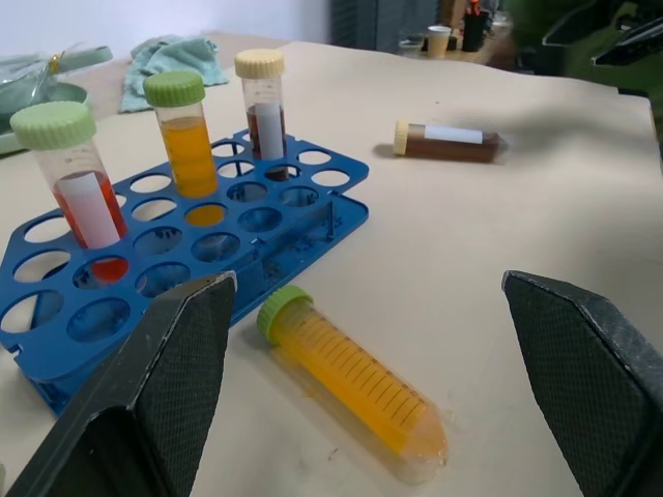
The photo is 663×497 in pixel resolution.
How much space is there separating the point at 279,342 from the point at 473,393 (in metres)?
0.10

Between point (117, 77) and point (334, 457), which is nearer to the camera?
point (334, 457)

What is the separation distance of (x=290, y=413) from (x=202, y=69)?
56.6 centimetres

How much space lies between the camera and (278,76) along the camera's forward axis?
283mm

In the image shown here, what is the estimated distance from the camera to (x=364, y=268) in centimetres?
28.2

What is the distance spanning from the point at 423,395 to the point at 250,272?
0.386 ft

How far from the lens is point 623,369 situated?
61 mm

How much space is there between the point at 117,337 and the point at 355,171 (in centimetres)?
19.1

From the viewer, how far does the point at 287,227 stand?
24.8 cm

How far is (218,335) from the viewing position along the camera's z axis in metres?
0.09

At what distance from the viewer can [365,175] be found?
0.980 ft

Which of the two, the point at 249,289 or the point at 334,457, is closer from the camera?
the point at 334,457

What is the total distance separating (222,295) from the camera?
0.298ft

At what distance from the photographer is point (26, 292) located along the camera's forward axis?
20.7 centimetres

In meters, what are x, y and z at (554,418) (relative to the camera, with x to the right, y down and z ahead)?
(0.044, 0.033, 0.080)

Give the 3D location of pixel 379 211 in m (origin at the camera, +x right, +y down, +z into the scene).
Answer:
(0.040, -0.033, 0.337)

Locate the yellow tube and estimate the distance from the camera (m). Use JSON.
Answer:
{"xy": [351, 369], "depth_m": 0.199}

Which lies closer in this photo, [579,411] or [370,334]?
[579,411]
